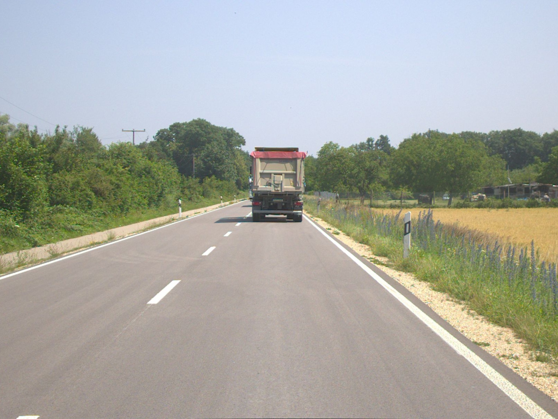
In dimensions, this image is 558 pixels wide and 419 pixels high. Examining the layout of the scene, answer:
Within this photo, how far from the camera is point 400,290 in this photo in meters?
18.2

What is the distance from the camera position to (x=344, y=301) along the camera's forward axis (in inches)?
654

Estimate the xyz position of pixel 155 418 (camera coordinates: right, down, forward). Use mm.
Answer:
(-828, 1382, 7998)

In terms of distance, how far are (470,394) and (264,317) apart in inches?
211

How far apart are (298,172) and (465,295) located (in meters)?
38.7

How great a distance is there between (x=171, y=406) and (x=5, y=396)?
4.50ft

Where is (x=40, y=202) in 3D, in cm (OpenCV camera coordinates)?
(-903, -27, 4538)

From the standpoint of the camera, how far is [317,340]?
1232 cm

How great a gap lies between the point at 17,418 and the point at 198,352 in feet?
10.6

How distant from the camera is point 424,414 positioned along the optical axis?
8296mm

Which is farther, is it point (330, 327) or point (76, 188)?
point (76, 188)

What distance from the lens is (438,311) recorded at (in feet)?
49.6

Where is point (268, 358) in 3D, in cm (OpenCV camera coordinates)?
(-10, 134, 1088)

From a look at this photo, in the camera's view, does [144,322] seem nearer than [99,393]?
No

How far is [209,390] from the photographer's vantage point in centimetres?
912

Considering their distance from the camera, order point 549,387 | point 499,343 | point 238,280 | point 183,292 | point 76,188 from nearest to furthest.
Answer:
point 549,387, point 499,343, point 183,292, point 238,280, point 76,188

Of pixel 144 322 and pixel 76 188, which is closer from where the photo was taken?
pixel 144 322

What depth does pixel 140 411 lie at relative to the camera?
8.34m

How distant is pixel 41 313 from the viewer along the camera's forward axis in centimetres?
1513

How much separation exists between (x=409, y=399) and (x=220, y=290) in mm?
9416

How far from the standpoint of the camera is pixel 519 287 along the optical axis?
51.0 ft

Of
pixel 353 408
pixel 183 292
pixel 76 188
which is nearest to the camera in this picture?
pixel 353 408

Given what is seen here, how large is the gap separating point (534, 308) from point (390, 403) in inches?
241
